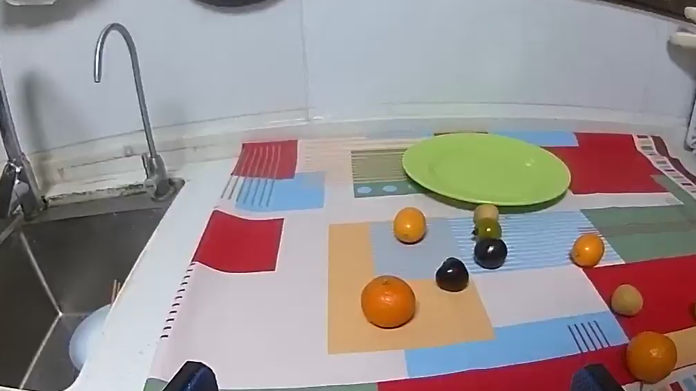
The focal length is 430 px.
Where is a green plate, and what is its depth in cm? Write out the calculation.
Location: (493, 169)
Endpoints: (402, 160), (569, 177)
Apparent size = sqrt((569 - 402)^2 + (177 - 160)^2) = 168 px
True size ≈ 21.9 cm
Depth = focal length * true size / apparent size = 430 * 21.9 / 168 = 56.1 cm
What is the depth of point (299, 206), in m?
0.485
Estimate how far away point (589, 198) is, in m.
0.508
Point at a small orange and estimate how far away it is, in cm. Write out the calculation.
Location: (385, 298)
Endpoints: (360, 301), (415, 301)
Apparent size = 415 - 360 = 55 px
True size ≈ 4.1 cm
Depth = focal length * true size / apparent size = 430 * 4.1 / 55 = 32.1 cm
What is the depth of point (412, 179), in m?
0.541
